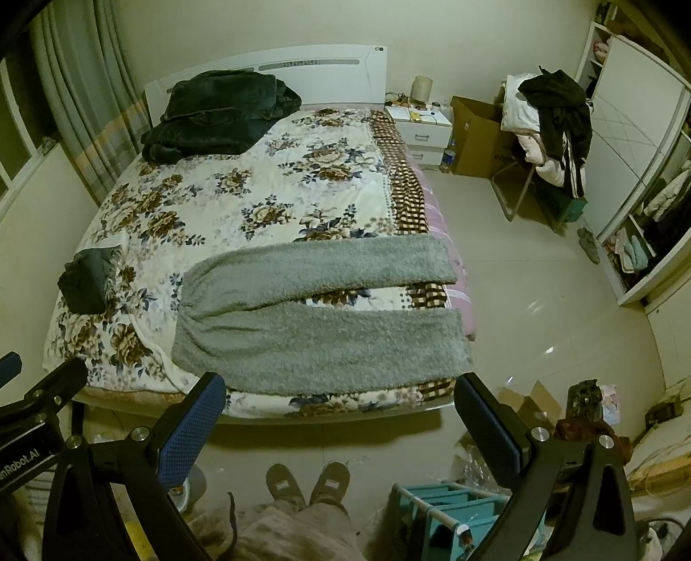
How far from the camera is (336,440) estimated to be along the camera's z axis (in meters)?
0.98

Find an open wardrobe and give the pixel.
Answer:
(654,224)

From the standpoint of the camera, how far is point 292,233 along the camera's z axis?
0.94m

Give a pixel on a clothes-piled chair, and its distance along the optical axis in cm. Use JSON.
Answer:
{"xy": [550, 139], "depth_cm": 118.7}

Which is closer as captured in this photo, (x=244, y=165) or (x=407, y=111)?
(x=244, y=165)

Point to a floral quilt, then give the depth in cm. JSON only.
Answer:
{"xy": [234, 203], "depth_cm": 101.9}

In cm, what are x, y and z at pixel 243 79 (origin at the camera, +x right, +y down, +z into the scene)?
(-61.6, -125.9, 127.4)

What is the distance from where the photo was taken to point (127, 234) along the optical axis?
2.809 ft

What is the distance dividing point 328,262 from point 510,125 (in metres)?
1.60

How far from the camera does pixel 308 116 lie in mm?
1480

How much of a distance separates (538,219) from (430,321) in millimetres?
1817

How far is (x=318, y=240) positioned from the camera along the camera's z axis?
0.90 metres

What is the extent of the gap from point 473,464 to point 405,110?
215.0 cm

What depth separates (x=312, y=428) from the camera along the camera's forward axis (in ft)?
3.28

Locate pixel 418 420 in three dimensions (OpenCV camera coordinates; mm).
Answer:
(315, 596, 1036)

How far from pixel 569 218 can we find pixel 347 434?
2.42m

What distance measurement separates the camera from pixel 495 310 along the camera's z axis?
135.7 cm

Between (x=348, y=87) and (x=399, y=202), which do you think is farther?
(x=348, y=87)

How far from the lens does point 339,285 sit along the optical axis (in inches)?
31.44

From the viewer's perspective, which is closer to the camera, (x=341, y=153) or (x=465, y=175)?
(x=341, y=153)

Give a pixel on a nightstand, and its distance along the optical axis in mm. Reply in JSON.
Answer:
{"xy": [424, 125], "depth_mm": 1614}
